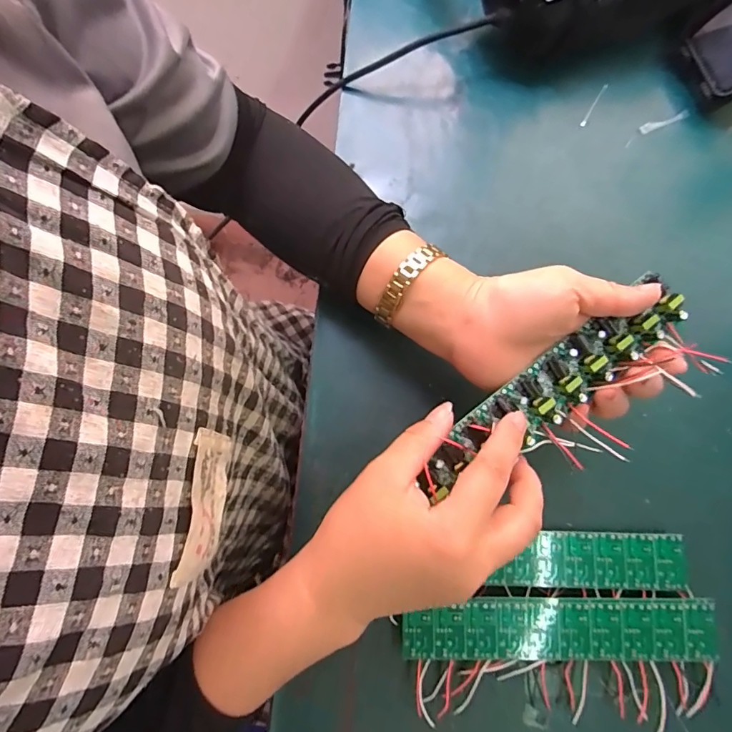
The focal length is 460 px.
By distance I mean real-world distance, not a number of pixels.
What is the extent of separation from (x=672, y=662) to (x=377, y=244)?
0.330 metres

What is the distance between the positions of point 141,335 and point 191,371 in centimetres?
2.4

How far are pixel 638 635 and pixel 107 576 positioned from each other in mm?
316

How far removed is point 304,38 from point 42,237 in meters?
0.554

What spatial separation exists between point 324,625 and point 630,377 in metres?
0.210

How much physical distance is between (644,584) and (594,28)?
416 mm

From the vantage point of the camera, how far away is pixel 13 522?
13.2 centimetres

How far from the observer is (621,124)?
1.260 feet

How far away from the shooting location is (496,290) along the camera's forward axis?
260 millimetres

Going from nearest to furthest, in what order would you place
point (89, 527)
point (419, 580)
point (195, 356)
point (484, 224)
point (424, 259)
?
1. point (89, 527)
2. point (195, 356)
3. point (419, 580)
4. point (424, 259)
5. point (484, 224)

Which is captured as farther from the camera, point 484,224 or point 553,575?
point 484,224

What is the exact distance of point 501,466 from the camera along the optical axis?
0.226m

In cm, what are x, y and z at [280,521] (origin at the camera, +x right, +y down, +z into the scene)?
(-6.5, 11.9, 34.8)

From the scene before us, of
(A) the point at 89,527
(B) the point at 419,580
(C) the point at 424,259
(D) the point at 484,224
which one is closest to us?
(A) the point at 89,527

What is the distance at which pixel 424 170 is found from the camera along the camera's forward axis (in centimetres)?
37.7

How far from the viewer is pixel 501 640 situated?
295 mm

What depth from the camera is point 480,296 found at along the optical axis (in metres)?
0.263

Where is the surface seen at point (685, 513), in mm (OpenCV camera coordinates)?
(226, 104, 322)

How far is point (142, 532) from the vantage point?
0.159 metres

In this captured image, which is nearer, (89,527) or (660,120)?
(89,527)

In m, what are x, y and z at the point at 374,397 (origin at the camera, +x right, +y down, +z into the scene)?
(0.006, 0.024, 0.346)

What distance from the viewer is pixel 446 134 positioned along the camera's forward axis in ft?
1.261

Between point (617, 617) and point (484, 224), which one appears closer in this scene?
point (617, 617)
